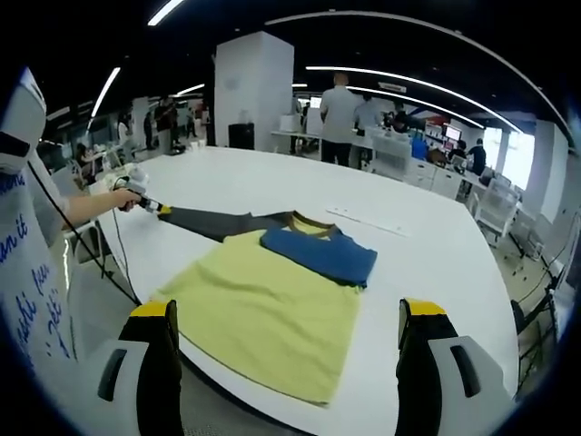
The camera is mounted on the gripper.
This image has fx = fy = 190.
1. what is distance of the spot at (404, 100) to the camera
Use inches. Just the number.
167.7
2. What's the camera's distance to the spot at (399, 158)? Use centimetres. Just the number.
165.5
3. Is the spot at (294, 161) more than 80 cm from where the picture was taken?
Yes
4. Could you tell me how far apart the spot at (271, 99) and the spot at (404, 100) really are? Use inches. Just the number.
175.0
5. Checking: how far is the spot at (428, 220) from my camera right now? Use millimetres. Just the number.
616
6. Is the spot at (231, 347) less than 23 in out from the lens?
Yes
